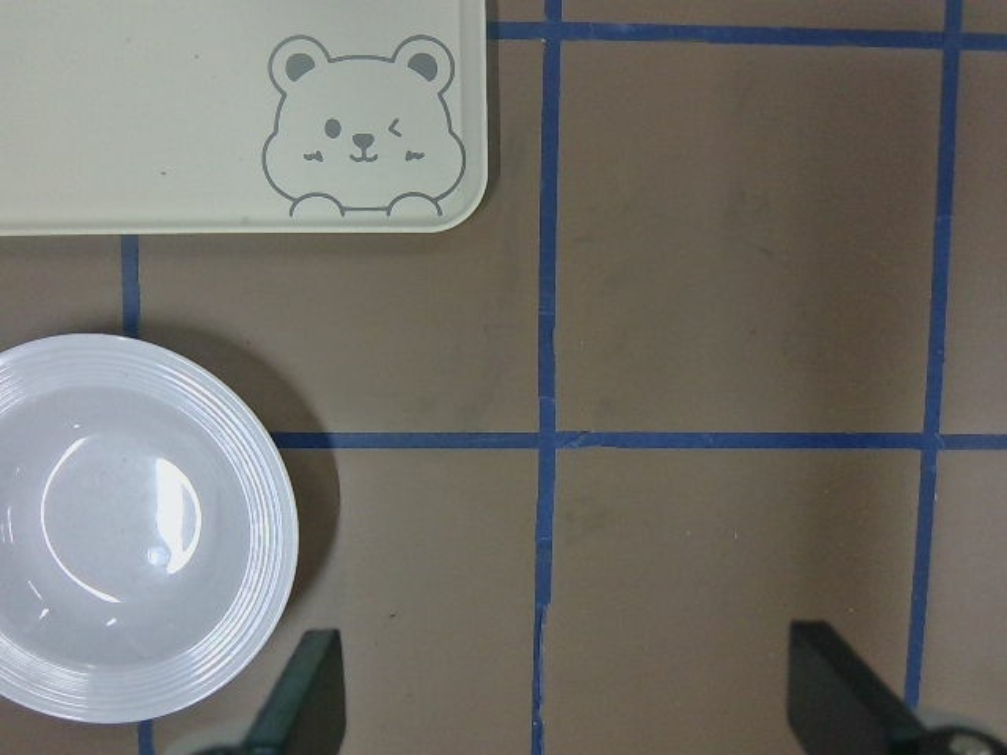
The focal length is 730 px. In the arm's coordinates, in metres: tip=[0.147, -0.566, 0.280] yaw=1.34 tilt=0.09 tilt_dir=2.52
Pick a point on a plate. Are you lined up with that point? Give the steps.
Plate: at (148, 511)
Going straight down, the gripper lands at: (512, 459)
Error right in the picture ≈ -0.217 m
Error up in the picture ≈ -0.025 m
Picture right, in the arm's axes = (cos(yaw), sin(yaw)) = (cos(1.34), sin(1.34)) = (0.229, 0.973)
Picture up, in the arm's axes = (-sin(yaw), cos(yaw)) = (-0.973, 0.229)
Move = error right * picture right + error up * picture up = -0.217 * (0.229, 0.973) + (-0.025) * (-0.973, 0.229) = (-0.025, -0.217) m
Goal = tip + move = (0.147, -0.566) + (-0.025, -0.217) = (0.122, -0.783) m
Distance to move = sqrt((-0.025)^2 + (-0.217)^2) = 0.218 m
Lined up (within 0.02 m)? 0.218 >= 0.02, so no
